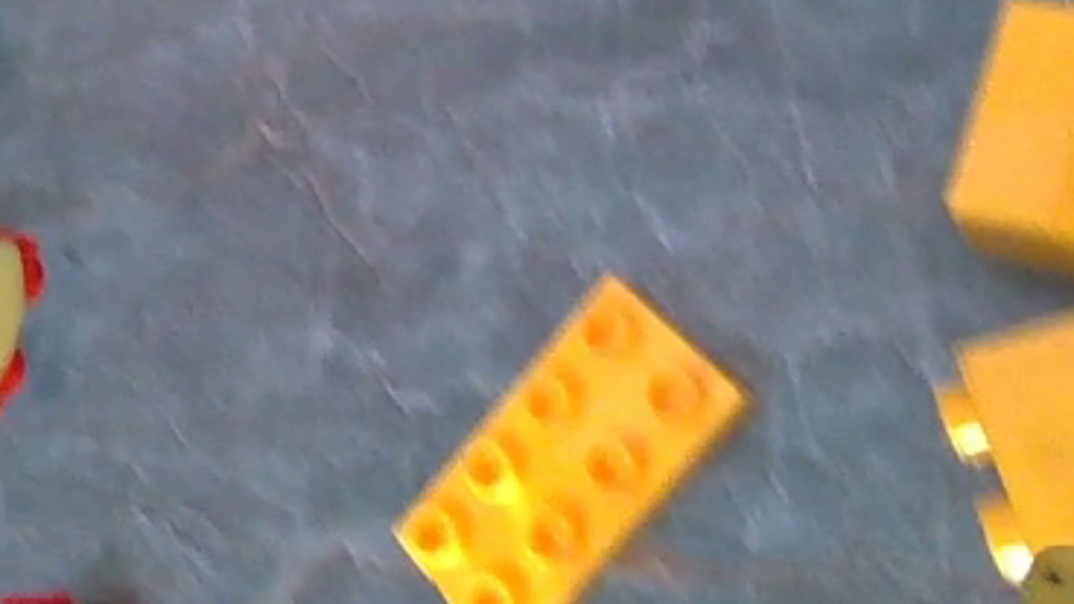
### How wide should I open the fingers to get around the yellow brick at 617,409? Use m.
0.032 metres

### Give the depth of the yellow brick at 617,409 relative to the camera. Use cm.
19.5 centimetres

